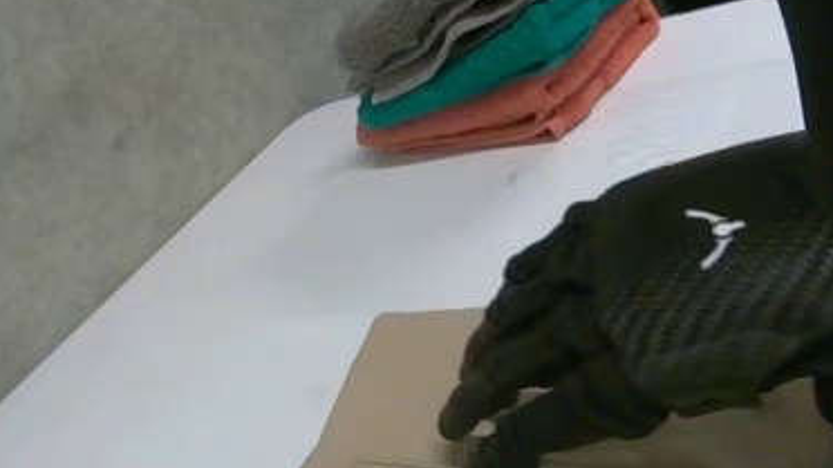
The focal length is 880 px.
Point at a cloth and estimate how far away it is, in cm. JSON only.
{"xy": [538, 108], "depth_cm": 63.9}
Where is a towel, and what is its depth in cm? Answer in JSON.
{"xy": [549, 34], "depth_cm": 64.6}
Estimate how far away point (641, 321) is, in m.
0.257
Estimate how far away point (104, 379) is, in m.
0.656
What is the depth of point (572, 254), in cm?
30.4
